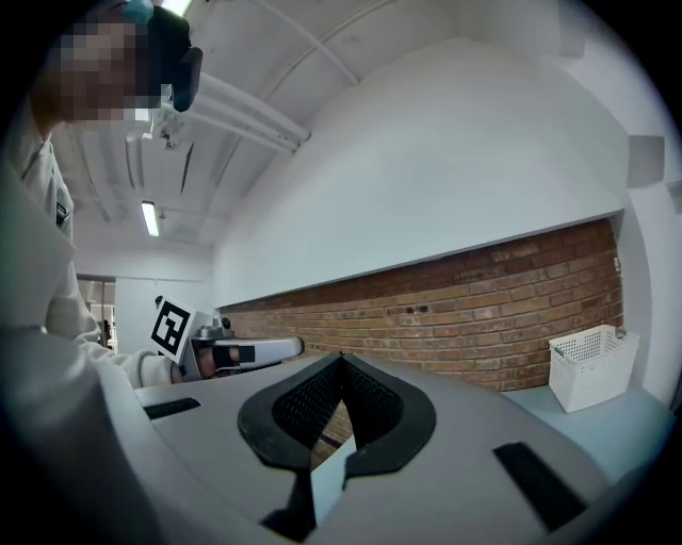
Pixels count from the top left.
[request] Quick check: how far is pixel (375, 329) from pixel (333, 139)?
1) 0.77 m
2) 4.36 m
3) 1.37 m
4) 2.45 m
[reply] 3
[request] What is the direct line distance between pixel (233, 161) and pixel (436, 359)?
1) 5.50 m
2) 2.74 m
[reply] 2
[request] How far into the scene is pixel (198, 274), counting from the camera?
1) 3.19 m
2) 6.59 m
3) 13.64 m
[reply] 1
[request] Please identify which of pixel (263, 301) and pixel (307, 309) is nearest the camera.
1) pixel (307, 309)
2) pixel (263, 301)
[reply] 1
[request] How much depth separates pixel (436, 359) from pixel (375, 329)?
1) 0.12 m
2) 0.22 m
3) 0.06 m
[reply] 2
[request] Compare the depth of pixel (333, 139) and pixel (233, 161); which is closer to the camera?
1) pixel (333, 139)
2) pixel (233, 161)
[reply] 1
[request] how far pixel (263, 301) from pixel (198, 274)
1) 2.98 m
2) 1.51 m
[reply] 1
